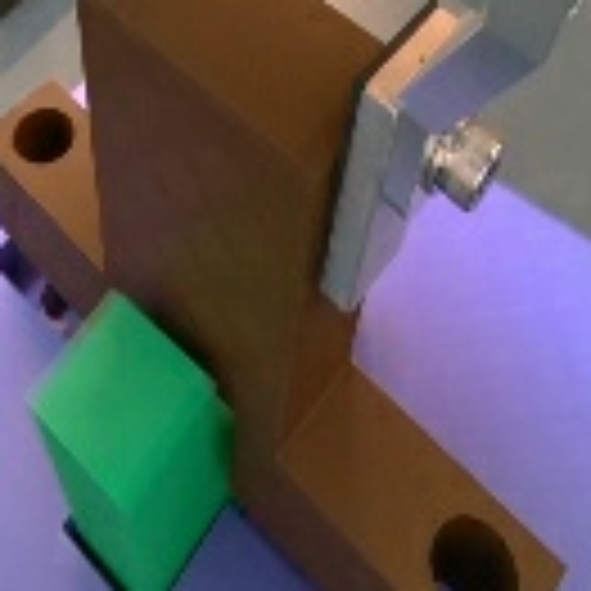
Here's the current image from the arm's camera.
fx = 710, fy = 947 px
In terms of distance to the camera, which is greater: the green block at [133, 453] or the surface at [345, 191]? the green block at [133, 453]
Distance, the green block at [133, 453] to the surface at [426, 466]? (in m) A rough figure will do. ~0.07 meters
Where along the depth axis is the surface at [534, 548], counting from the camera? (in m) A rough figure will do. ~0.18 meters
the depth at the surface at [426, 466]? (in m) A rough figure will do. ~0.18 meters
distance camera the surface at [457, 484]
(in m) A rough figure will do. ~0.18 meters
